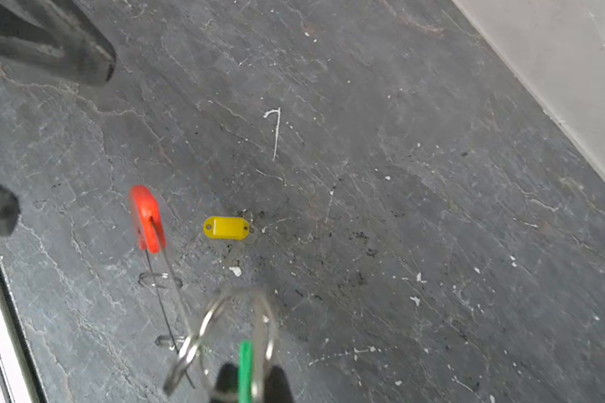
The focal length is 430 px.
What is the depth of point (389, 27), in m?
0.65
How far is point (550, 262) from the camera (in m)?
0.52
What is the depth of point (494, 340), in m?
0.47
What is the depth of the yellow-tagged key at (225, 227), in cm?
45.8
